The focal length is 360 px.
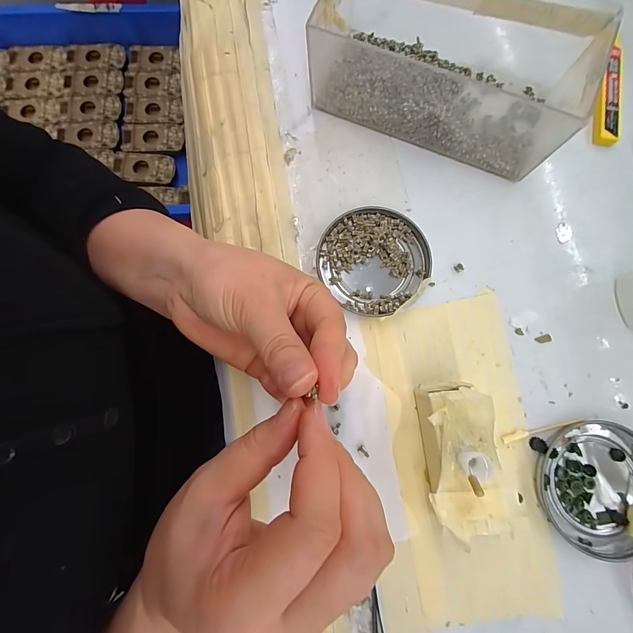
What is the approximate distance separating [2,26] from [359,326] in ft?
2.668

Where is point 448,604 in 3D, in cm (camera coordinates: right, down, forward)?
(8.1, 17.6, 22.9)

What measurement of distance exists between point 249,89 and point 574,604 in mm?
421

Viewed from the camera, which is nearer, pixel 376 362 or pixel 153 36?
pixel 376 362

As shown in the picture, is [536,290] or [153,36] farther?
[153,36]

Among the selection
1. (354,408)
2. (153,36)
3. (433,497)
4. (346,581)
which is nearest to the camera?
(346,581)

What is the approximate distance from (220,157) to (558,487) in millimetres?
328

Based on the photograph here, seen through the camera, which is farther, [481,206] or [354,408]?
[481,206]

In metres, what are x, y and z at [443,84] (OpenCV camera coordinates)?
(0.099, -0.181, 0.268)

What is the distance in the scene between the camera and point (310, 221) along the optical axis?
0.874ft

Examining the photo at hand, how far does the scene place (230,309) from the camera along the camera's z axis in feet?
0.577

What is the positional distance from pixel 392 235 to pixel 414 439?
141 mm

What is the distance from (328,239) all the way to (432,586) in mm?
233

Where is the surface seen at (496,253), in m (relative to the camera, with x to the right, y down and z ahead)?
(0.133, -0.048, 0.262)

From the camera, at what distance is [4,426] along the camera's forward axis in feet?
0.508

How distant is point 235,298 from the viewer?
175 mm

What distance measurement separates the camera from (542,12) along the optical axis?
0.748 feet

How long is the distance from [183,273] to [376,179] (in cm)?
16.4

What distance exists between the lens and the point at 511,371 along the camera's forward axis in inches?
9.83

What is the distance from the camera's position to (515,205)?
26.6cm

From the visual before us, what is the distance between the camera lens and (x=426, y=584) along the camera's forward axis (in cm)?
23.0

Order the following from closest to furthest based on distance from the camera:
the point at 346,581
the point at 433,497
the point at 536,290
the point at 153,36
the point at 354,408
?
1. the point at 346,581
2. the point at 433,497
3. the point at 354,408
4. the point at 536,290
5. the point at 153,36

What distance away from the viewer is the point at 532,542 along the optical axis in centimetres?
23.4
